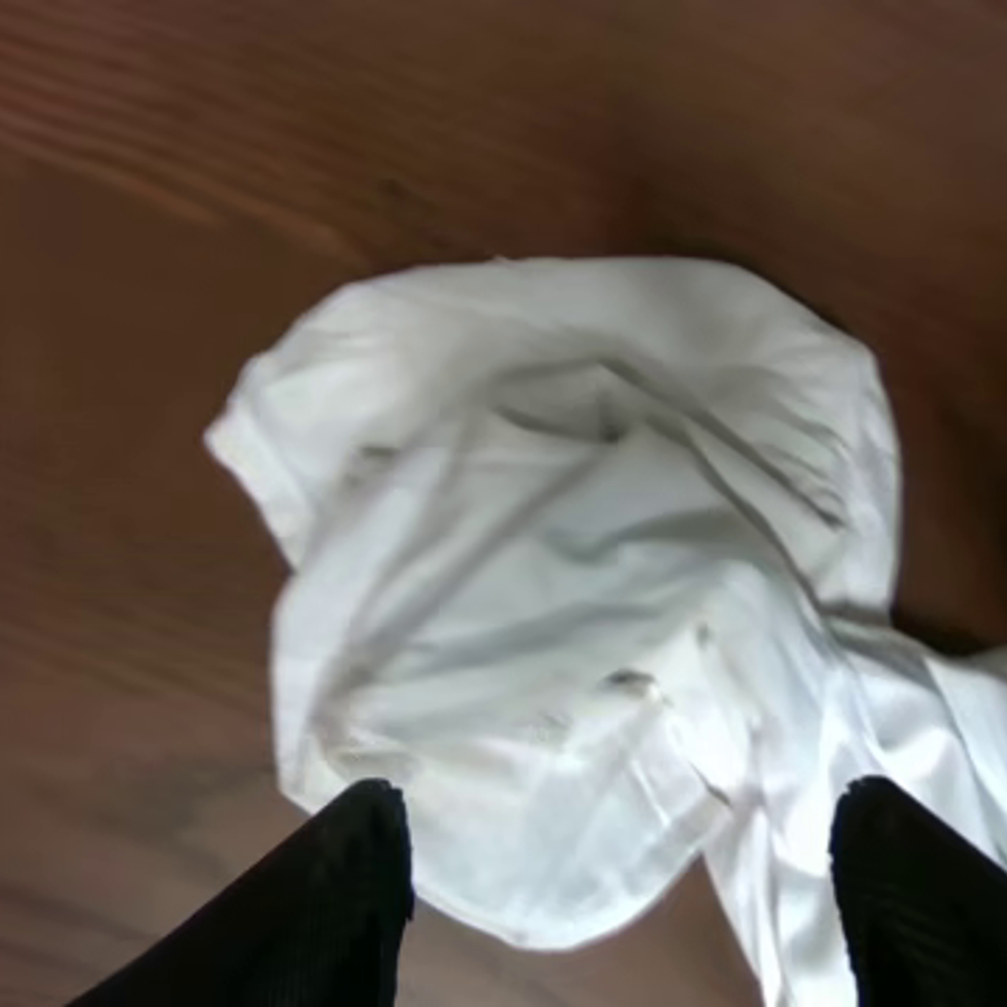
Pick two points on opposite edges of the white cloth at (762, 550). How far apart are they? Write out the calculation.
True size ≈ 21.8 cm
Edge pixels: (717, 891), (796, 303)
Apparent size = sqrt((796 - 717)^2 + (891 - 303)^2) = 593 px
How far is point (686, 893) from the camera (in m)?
0.335
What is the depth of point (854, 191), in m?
0.405
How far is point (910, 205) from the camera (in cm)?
40.8
